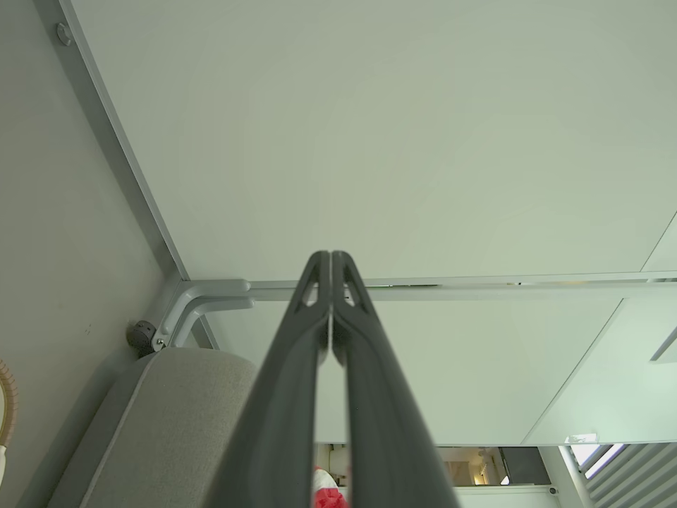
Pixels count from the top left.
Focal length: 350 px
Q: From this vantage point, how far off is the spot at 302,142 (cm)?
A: 62.4 cm
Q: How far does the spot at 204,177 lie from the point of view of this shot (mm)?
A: 671 mm
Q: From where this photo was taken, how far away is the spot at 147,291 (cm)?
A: 79.7 cm
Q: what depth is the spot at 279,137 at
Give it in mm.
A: 618 mm
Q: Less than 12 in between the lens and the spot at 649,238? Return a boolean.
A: False
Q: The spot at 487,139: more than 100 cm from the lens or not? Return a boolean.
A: False
